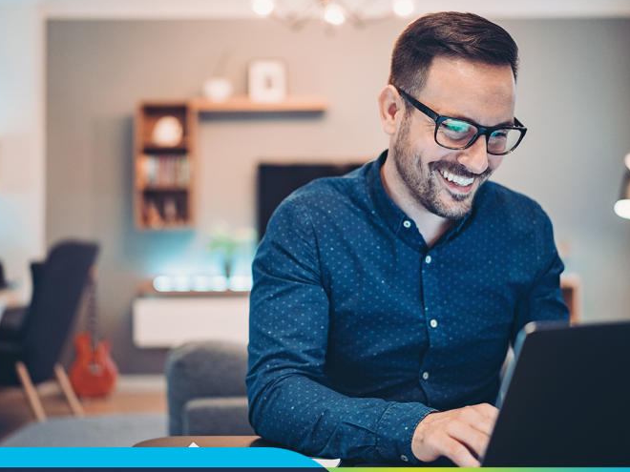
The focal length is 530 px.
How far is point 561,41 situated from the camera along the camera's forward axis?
4.06 meters

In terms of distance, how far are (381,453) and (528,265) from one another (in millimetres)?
533

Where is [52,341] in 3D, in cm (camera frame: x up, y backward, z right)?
(-55, -275, -135)

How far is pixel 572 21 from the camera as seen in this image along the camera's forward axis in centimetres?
406

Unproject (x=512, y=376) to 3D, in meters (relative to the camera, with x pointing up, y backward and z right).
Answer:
(-0.12, -0.43, 0.16)

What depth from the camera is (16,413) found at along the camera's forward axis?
325 cm

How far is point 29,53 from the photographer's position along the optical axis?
4041mm

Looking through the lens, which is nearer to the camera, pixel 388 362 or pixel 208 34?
pixel 388 362

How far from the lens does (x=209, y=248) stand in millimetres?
4072

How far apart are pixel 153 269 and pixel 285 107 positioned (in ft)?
5.26

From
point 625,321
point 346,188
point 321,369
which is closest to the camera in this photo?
point 625,321

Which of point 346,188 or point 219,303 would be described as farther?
point 219,303

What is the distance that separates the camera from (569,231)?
13.4ft

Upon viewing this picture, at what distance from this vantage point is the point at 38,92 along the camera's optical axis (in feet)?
13.4

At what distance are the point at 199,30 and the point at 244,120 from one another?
30.6 inches

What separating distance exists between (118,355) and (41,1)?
2.77m

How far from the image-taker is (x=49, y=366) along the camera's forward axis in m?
2.77

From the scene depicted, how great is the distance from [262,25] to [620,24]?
277cm

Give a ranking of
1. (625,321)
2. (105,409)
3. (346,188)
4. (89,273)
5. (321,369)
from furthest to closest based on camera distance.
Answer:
(105,409)
(89,273)
(346,188)
(321,369)
(625,321)

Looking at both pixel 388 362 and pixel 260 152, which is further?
pixel 260 152

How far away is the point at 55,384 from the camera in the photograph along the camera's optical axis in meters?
3.97

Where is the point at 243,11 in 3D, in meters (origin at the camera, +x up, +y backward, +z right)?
(1.72, -4.08, -0.55)

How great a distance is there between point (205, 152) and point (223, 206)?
45 centimetres
